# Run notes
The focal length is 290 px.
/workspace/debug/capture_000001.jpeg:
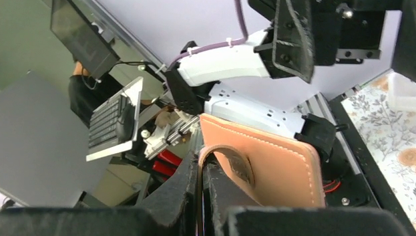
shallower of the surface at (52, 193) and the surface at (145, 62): the surface at (145, 62)
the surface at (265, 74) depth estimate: 44.2 cm
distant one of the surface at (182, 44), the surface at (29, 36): the surface at (29, 36)
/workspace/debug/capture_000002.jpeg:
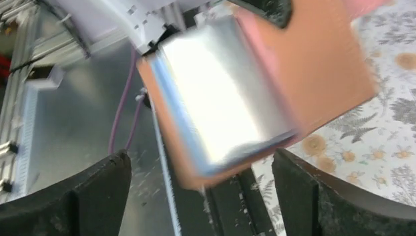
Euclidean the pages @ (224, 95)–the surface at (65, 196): 12.1 cm
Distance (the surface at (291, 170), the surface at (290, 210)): 1.8 cm
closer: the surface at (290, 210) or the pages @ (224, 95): the surface at (290, 210)
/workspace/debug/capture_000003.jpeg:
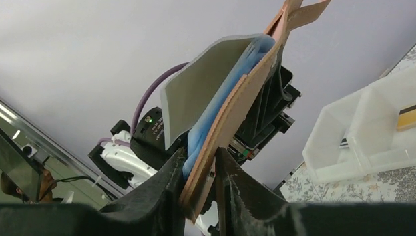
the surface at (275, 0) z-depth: 74.3 cm
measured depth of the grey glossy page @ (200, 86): 16.2 cm
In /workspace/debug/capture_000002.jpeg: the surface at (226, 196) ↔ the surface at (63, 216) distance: 44.2 cm
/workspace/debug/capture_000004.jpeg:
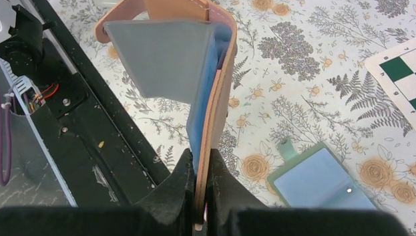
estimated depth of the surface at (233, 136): 46.9 cm
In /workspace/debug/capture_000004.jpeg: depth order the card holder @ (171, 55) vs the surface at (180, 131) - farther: the surface at (180, 131)
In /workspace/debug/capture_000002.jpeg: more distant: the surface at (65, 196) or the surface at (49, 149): the surface at (49, 149)
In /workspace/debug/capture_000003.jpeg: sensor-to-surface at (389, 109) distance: 54.2 cm
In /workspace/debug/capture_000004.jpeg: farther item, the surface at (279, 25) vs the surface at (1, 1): the surface at (279, 25)
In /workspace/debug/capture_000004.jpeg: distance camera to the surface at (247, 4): 56.9 cm
